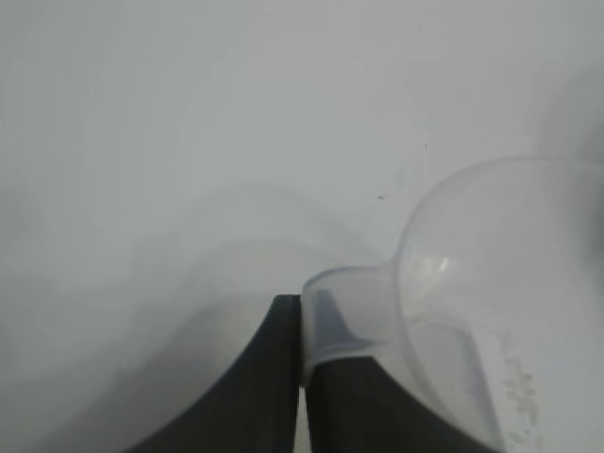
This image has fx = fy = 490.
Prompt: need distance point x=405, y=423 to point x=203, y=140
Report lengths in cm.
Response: Roughly 19.4 centimeters in a straight line.

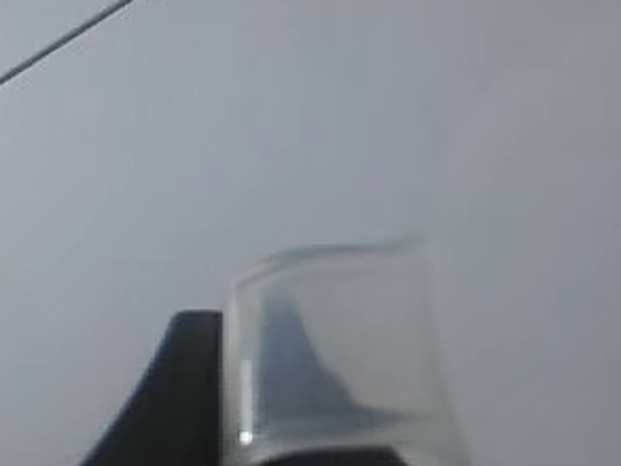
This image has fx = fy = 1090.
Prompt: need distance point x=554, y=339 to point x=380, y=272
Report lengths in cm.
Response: Roughly 5.6 centimeters in a straight line.

